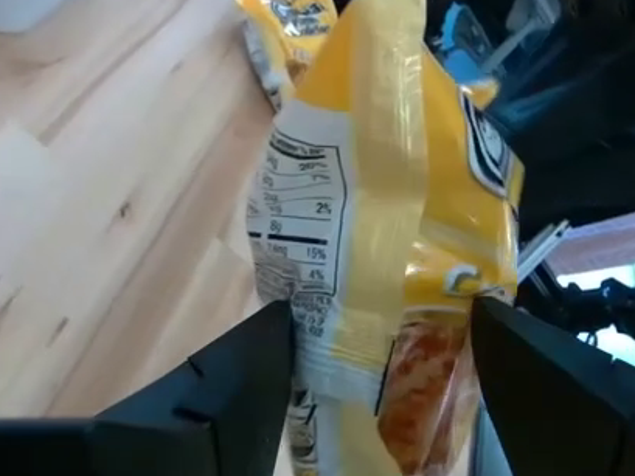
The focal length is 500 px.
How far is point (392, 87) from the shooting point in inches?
3.86

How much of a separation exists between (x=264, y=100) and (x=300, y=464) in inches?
14.15

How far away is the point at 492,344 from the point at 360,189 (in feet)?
0.126

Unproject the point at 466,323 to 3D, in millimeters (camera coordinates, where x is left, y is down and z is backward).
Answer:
(-32, 18, -105)

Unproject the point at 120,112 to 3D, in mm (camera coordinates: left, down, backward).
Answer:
(122, -78, -314)

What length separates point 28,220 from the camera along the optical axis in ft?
0.840

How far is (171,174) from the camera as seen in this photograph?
33.0 centimetres

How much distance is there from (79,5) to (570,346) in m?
0.337

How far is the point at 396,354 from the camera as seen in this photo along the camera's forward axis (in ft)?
0.341

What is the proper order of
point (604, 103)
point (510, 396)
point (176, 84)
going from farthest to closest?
point (176, 84) → point (604, 103) → point (510, 396)

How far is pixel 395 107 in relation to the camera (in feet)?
0.321

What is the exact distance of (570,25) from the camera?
14.0 centimetres

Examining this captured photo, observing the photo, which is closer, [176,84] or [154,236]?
[154,236]

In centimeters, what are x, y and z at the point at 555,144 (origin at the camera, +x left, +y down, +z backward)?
(-6.2, -2.4, -12.9)

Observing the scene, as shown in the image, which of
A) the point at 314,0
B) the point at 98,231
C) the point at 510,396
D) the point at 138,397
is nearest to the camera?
the point at 138,397

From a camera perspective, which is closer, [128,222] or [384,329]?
[384,329]

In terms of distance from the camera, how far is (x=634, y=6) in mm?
116

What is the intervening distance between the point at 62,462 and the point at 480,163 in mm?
94

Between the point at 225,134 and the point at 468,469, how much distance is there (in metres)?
0.405

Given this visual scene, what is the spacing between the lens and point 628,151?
125 mm

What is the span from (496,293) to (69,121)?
0.264 m

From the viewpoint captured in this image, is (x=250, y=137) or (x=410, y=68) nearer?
(x=410, y=68)

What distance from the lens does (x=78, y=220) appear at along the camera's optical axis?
275 mm
